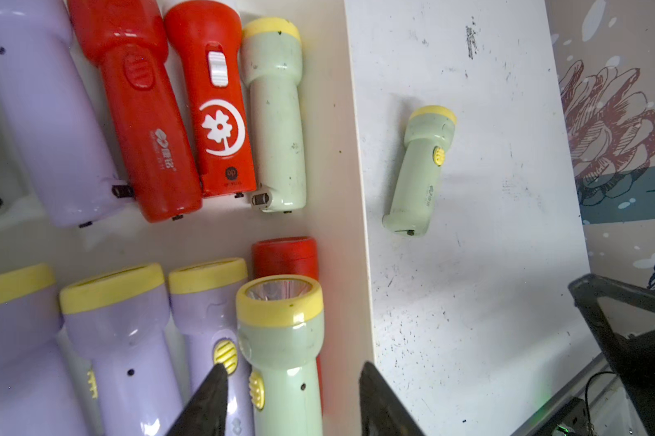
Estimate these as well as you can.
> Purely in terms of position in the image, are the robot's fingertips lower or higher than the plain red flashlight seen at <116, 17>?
Lower
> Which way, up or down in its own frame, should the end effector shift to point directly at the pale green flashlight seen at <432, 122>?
Up
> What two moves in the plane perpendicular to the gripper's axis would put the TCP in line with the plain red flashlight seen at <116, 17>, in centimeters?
Left 8.9 centimeters; up 10.9 centimeters
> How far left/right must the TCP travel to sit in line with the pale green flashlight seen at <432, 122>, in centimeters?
Right 13.5 centimeters
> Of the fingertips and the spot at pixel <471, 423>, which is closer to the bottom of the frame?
The spot at pixel <471, 423>
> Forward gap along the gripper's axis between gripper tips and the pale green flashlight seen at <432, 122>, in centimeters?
Approx. 21.5 centimeters
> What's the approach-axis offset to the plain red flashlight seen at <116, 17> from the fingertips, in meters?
Approx. 0.106 meters
